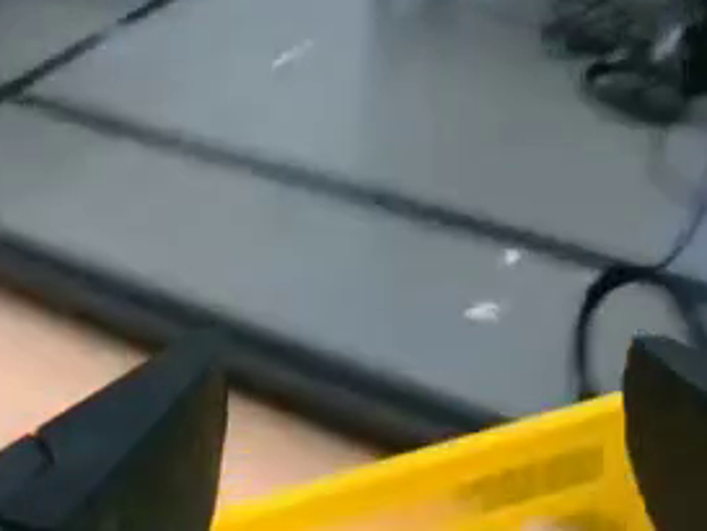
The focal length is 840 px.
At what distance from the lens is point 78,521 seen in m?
0.062

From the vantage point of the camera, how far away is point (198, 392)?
0.292ft

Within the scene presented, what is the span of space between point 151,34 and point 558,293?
5.106 feet

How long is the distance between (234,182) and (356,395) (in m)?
1.657

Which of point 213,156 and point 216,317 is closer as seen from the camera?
point 216,317

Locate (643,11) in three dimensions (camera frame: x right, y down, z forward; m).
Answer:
(0.831, -0.729, 2.371)

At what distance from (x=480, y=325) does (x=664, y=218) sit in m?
0.504

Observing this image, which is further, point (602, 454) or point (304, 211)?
point (304, 211)

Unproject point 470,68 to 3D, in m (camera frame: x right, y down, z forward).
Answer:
(0.316, -0.537, 2.257)

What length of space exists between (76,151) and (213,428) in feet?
6.702

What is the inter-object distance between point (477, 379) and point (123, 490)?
1.384 m

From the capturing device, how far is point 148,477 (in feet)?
0.251

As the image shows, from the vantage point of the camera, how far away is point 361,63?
230.6cm

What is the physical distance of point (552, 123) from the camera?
2027 mm

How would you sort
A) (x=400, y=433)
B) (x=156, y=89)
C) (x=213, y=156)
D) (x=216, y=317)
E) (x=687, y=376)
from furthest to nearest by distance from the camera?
(x=156, y=89) → (x=213, y=156) → (x=216, y=317) → (x=400, y=433) → (x=687, y=376)

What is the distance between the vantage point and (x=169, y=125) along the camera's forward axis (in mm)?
2079

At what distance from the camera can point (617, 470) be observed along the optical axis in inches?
8.45

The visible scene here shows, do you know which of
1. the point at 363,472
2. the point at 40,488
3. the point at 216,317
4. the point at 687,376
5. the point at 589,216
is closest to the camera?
the point at 40,488

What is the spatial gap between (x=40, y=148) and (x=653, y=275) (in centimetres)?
146.0

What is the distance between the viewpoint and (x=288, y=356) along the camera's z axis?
28.9 centimetres

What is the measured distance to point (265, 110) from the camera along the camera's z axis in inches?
83.48

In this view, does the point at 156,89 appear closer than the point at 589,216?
No

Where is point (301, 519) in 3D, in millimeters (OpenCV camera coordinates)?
(-12, 58, 196)
